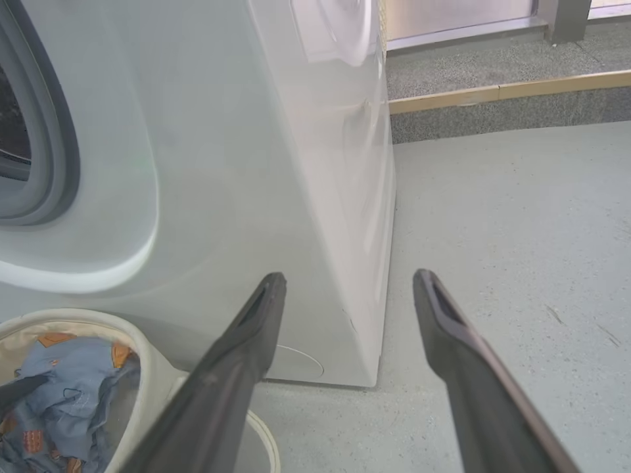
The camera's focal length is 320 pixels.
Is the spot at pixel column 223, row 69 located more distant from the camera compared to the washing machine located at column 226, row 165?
nope

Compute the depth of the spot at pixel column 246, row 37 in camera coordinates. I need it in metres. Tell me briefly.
The spot at pixel column 246, row 37 appears at a camera distance of 0.142 m.

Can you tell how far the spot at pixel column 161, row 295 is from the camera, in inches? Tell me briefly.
In camera coordinates, the spot at pixel column 161, row 295 has a depth of 12.7 in.

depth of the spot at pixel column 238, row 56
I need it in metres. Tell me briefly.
Looking through the camera, the spot at pixel column 238, row 56 is about 0.145 m away.

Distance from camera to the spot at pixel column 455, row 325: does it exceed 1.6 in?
yep

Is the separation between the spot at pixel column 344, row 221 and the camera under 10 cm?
nope

